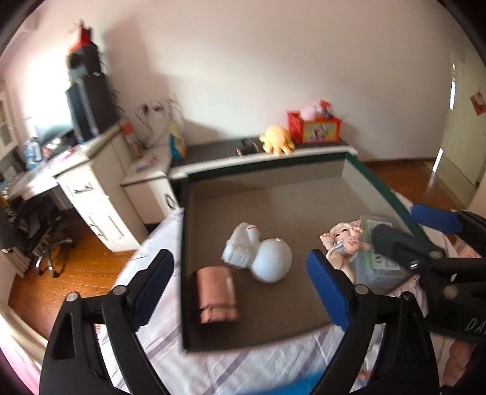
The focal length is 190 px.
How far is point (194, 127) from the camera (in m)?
1.171
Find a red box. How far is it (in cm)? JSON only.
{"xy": [314, 127], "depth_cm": 105.6}
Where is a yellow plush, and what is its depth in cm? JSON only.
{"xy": [277, 140], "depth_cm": 100.8}
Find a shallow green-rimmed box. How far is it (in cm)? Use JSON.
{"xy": [380, 188], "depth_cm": 21.7}
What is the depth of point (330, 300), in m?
0.073
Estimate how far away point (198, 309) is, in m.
0.137
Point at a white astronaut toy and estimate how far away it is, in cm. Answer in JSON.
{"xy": [257, 257], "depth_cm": 16.8}
